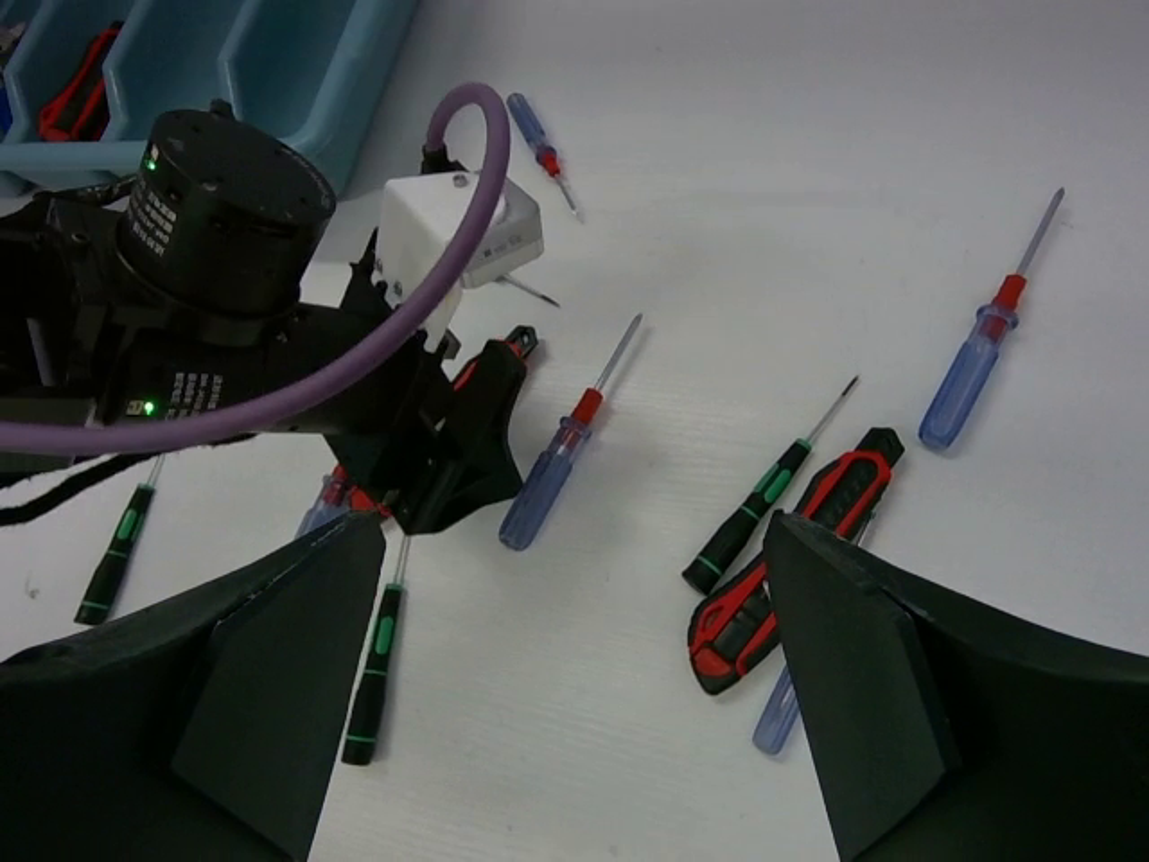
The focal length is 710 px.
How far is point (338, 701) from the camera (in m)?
0.12
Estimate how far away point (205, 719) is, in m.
0.08
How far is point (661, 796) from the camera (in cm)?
34.1
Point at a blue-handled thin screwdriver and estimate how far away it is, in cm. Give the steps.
Position in the image: (552, 467)
Opposite edges: (509, 547), (637, 314)
Size in pixels = sqrt((637 - 509)^2 + (547 - 314)^2) = 266 px
Physical size: about 15.7 cm
Distance = focal length * physical size / size in pixels = 710 * 15.7 / 266 = 41.9 cm
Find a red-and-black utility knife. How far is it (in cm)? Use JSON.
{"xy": [731, 636], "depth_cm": 34.1}
